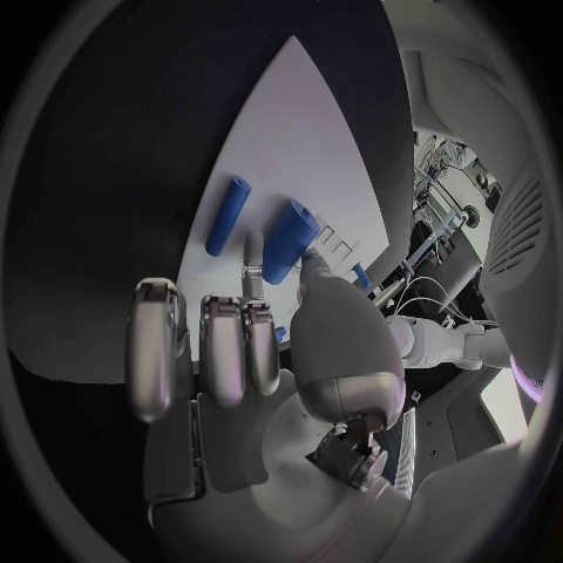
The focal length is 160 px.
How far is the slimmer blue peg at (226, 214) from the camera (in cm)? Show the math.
Physical size ≈ 5.4 cm
Edge pixels: (208, 253), (243, 179)
Size in pixels = sqrt((243 - 208)^2 + (253 - 179)^2) = 82 px
Depth = focal length * physical size / size in pixels = 160 * 5.4 / 82 = 10.5 cm
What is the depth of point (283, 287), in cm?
23.3
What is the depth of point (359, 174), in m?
0.140
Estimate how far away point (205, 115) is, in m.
0.065
